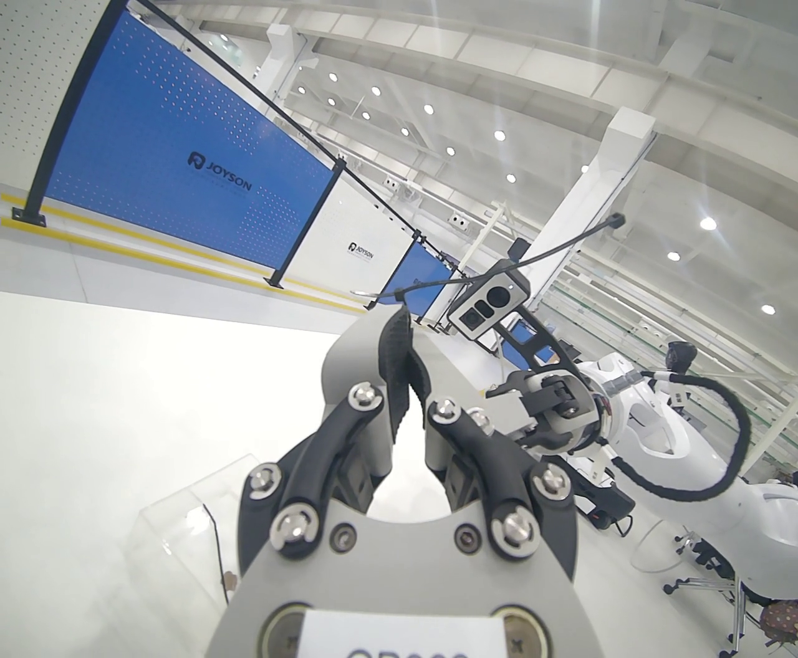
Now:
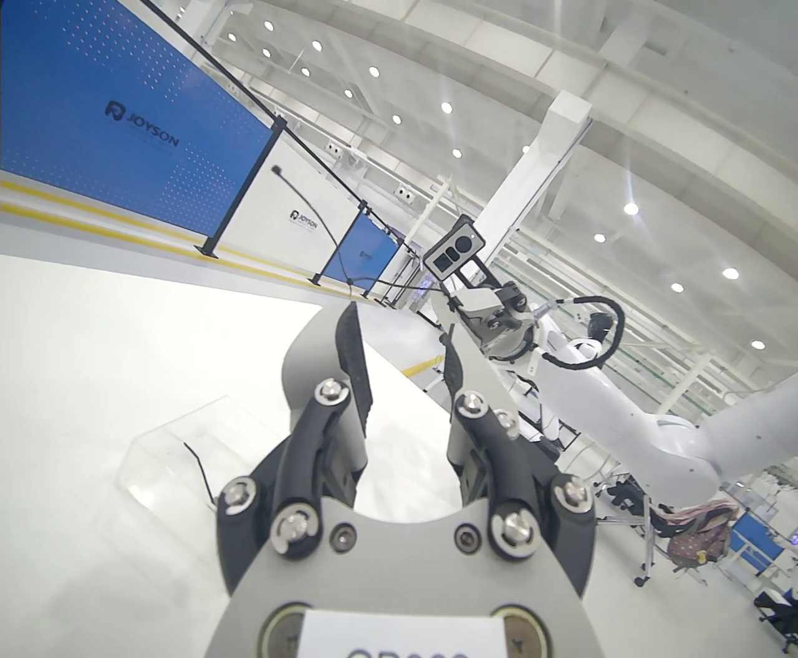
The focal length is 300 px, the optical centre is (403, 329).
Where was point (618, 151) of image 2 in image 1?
[689, 163]
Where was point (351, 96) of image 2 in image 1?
[407, 134]
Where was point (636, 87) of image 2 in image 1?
[703, 97]
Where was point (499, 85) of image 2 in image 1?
[554, 107]
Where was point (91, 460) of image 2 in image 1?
[107, 520]
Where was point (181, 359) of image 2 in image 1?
[220, 401]
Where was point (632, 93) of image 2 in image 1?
[699, 103]
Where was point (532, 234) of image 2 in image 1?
[595, 255]
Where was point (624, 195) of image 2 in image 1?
[700, 210]
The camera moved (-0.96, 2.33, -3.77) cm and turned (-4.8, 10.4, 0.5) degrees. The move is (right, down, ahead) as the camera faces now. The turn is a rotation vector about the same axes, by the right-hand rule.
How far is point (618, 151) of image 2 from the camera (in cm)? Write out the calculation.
In image 1: (689, 163)
Lens distortion: too large to triangulate
Depth ≈ 344.0 cm
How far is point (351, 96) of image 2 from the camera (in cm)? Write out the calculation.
In image 1: (407, 134)
Lens distortion: too large to triangulate
Depth ≈ 497.9 cm
